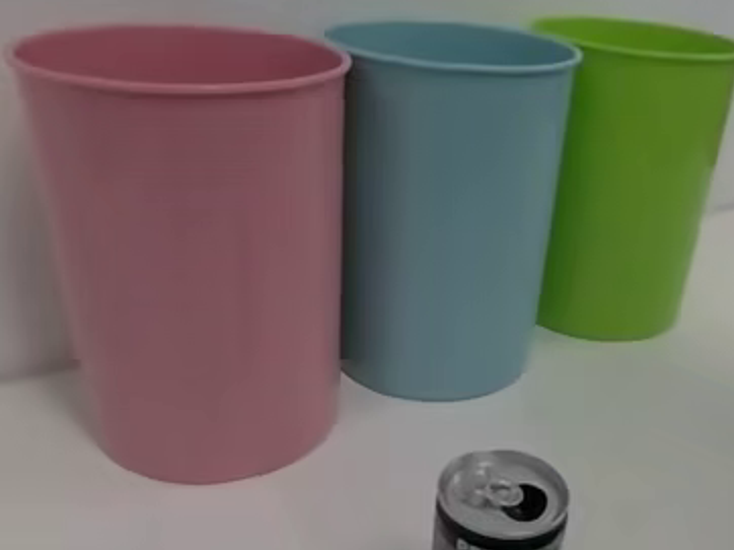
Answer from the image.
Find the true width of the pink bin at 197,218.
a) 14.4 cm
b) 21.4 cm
a
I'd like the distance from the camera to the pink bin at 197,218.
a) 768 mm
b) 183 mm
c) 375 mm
c
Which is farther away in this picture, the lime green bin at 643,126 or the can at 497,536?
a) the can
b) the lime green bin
b
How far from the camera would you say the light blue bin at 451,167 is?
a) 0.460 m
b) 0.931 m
a
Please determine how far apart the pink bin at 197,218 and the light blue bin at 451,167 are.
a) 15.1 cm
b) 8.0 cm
a
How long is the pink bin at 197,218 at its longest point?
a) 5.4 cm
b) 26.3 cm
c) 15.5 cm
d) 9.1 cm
b
